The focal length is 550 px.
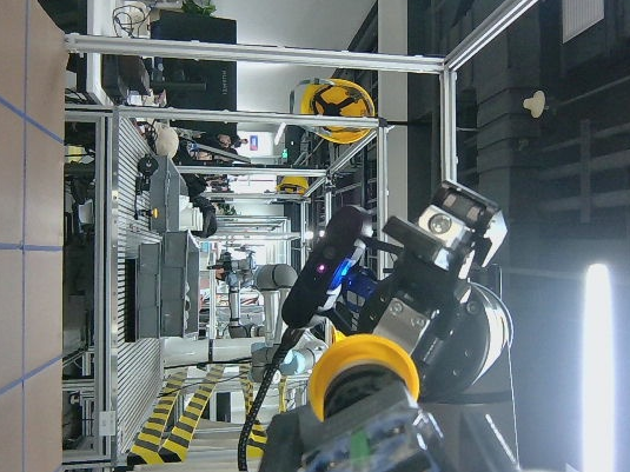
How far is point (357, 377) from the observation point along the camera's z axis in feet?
0.59

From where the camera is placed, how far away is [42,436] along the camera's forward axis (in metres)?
1.11

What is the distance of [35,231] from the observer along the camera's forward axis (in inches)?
42.45

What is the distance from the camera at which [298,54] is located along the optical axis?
1338mm

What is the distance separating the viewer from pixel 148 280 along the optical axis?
1963 millimetres

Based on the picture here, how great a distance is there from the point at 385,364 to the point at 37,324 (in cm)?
106.8

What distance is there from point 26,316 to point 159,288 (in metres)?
0.94

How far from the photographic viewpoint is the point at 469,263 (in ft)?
0.92

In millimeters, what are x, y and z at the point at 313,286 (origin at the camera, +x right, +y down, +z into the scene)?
(-1, 31, 338)

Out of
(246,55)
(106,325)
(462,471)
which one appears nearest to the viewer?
(462,471)

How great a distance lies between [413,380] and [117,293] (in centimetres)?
170.8

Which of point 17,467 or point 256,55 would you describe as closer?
point 17,467

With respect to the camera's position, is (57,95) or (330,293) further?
(57,95)

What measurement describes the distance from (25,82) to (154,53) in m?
0.36

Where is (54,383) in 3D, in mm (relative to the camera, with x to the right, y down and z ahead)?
(-559, 317, 1189)

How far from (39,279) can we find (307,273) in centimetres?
93.3

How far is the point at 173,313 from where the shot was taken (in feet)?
6.43

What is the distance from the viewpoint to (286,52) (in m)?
1.34

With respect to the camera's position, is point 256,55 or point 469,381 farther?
point 256,55

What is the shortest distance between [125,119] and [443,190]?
1.69 metres

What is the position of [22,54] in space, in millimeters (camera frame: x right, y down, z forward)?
(-527, -328, 1012)

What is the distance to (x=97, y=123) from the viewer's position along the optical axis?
5.737ft

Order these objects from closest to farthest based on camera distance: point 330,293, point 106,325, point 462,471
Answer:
point 462,471 → point 330,293 → point 106,325
